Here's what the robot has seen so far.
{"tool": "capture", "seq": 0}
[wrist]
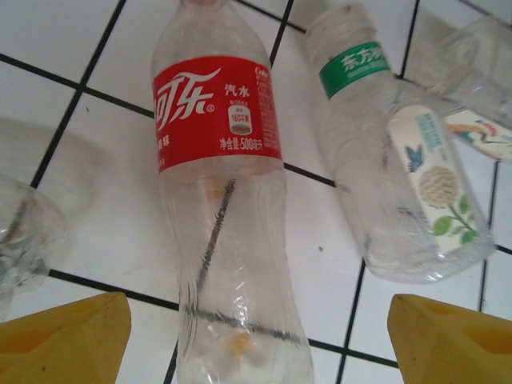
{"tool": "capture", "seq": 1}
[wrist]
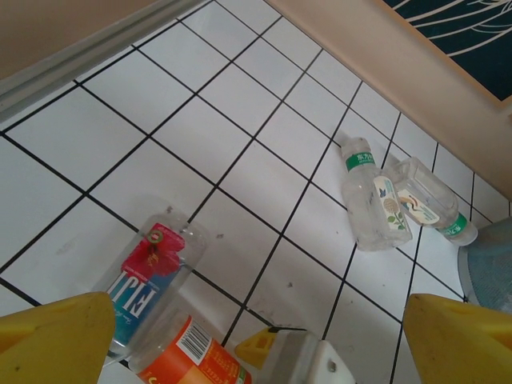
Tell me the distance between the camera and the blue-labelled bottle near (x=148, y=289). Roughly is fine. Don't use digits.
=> two hundred fifty-two millimetres
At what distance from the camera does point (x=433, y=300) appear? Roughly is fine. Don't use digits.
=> eighty-three millimetres
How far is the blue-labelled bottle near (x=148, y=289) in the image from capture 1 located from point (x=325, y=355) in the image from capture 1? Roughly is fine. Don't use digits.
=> one hundred forty-eight millimetres
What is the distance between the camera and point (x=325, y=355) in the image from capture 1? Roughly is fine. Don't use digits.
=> one hundred seventy-one millimetres
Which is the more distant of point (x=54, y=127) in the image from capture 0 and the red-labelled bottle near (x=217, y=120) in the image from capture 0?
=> point (x=54, y=127) in the image from capture 0
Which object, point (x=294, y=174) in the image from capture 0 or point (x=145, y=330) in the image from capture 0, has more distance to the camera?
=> point (x=294, y=174) in the image from capture 0
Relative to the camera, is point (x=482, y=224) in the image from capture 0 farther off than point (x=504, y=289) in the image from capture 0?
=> nope
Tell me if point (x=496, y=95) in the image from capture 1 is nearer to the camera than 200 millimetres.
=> nope
